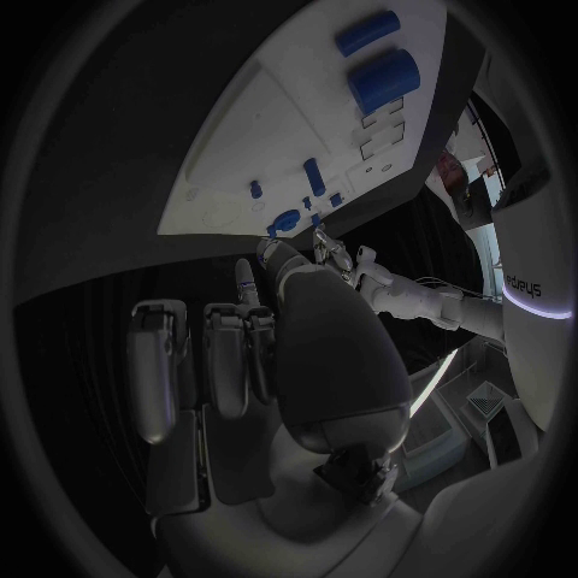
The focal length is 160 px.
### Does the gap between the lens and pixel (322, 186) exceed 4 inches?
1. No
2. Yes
2. Yes

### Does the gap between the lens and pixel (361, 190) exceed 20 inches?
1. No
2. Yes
1. No

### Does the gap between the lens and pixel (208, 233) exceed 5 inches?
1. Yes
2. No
1. Yes

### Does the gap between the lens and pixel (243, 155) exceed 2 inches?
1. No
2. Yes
2. Yes

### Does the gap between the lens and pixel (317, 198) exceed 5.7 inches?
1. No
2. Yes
2. Yes

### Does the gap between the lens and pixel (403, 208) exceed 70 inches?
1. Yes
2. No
2. No

